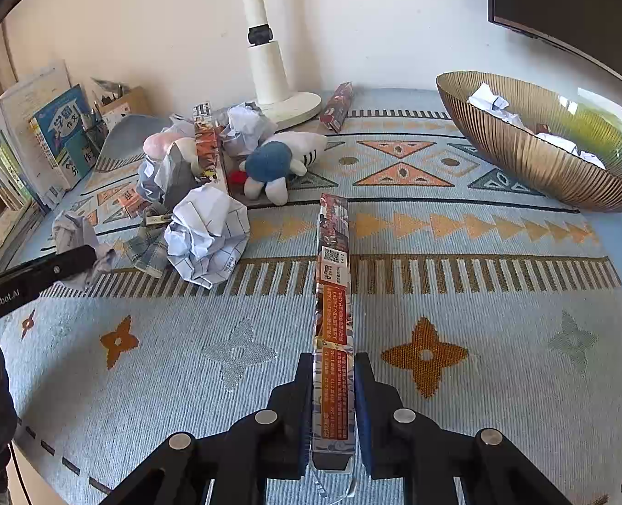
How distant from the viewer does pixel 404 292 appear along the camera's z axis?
0.501 ft

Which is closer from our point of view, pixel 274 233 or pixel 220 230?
pixel 220 230

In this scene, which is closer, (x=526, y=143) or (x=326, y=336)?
(x=326, y=336)

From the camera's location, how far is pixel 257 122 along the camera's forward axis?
226 millimetres

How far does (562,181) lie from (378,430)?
203mm

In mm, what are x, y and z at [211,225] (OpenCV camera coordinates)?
(-56, -16, 152)

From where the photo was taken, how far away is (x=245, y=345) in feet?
0.478

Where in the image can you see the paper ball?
[77, 235]

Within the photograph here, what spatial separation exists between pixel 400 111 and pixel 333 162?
0.169 m

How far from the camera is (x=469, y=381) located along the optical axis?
11.1 centimetres

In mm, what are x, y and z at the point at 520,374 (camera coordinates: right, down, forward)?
(107, 59, 106)

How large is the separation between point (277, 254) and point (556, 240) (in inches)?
8.43

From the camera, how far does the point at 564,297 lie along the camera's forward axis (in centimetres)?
12.7

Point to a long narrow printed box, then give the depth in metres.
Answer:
[334,294], 0.129 metres

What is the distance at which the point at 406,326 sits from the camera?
0.455ft

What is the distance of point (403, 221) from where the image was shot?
193 mm

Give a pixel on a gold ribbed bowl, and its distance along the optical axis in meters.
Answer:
(539,157), 0.140 meters

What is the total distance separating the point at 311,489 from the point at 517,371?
0.384 feet

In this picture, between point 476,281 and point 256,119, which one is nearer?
point 476,281

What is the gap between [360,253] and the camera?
0.178 m
